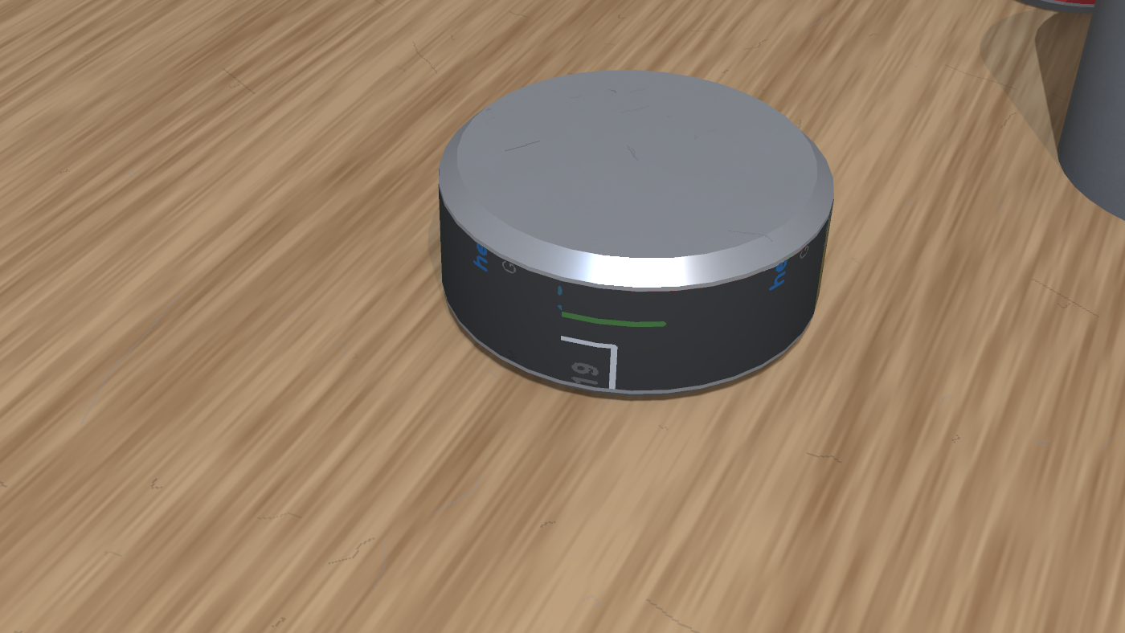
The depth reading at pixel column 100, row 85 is 40.6cm.
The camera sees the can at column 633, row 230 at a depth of 29.1cm.
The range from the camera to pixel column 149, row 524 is 27.3cm.
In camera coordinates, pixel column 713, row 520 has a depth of 27.7cm.
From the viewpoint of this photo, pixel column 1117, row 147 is 35.6cm away.
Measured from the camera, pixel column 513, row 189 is 30.3cm away.
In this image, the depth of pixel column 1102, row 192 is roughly 36.4cm.
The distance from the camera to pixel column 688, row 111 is 33.0cm.
